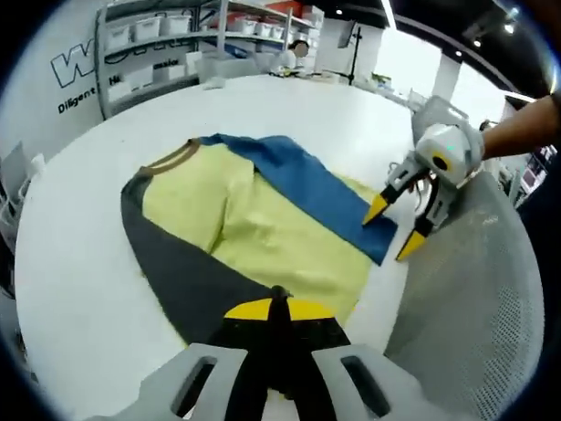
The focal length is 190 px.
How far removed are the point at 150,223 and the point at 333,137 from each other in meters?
0.451

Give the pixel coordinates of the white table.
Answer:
(88, 257)

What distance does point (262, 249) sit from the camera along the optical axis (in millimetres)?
219

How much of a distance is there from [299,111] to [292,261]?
0.554 meters

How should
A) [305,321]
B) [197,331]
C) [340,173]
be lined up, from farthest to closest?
[340,173] > [197,331] > [305,321]

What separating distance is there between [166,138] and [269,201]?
344 millimetres

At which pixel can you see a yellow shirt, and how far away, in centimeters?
(252,226), 22.3 centimeters

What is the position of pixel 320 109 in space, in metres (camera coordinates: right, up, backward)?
(0.153, 0.389, -0.662)

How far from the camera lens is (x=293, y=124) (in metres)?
0.499

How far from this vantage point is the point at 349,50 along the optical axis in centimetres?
339.7

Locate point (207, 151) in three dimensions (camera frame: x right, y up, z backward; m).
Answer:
(-0.144, 0.116, -0.350)

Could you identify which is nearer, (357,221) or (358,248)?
(358,248)

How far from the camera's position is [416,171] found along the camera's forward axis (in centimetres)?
22.0

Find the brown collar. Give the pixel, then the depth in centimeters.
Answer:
(165, 162), 32.3 centimeters

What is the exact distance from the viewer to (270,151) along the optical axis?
34.1 centimetres

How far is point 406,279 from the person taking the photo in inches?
8.20

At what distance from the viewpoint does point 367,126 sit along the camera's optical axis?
0.594 metres

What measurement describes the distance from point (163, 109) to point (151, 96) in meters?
1.929

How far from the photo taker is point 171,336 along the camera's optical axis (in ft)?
0.453

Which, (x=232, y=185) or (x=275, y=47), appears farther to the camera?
(x=275, y=47)
